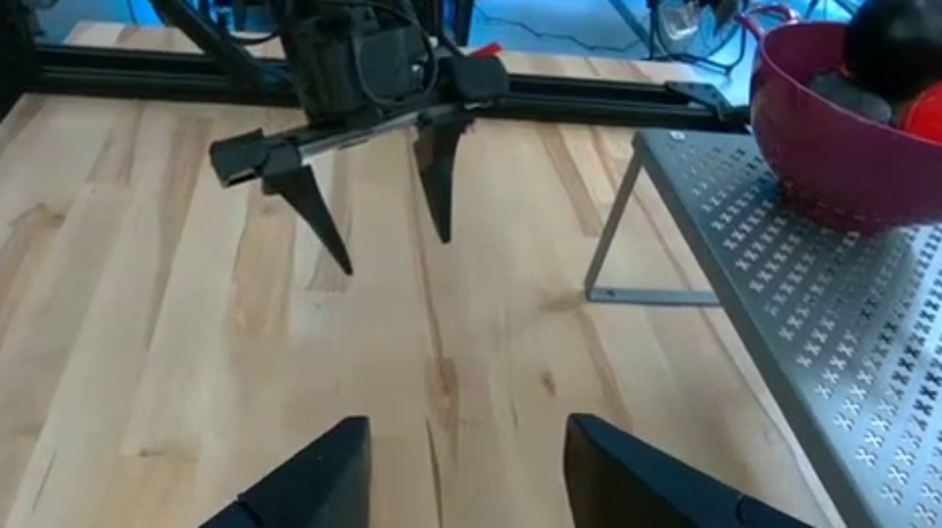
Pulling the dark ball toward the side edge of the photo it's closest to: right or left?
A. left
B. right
B

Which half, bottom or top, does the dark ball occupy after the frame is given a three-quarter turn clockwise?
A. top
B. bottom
A

